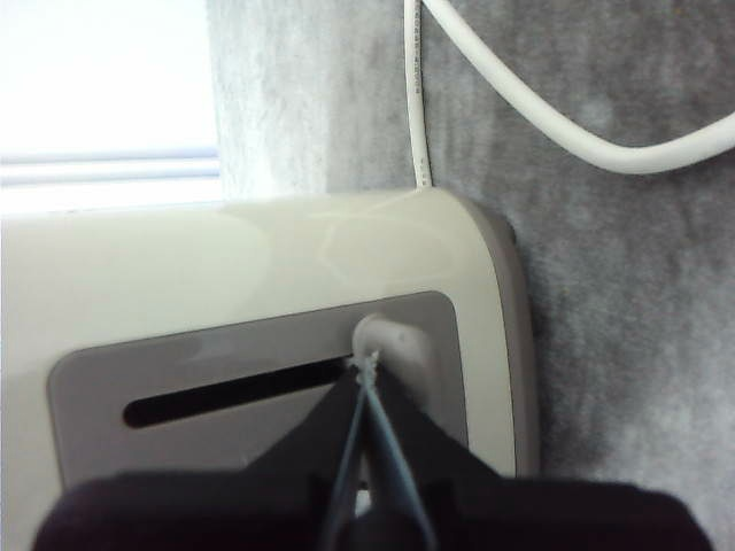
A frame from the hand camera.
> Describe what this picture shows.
A close-up from a robot's gripper shows its dark jaws at a lever on a cream and grey appliance, with pale cables lying on a mottled grey surface.
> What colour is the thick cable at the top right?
White
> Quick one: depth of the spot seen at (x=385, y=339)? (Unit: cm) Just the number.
15.6
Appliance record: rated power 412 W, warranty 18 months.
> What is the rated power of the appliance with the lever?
The appliance's rated power is 412 W.
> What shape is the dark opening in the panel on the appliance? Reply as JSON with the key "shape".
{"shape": "long narrow slot with a rounded end"}
